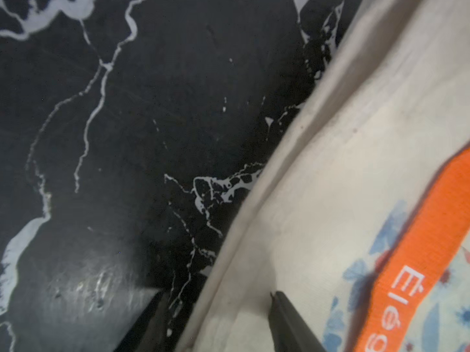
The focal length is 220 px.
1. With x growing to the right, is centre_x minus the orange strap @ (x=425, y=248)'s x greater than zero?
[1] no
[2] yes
[1] no
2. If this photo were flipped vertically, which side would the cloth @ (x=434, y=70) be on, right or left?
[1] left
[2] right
[2] right
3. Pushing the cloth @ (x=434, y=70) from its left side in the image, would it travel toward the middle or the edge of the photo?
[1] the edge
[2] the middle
[1] the edge
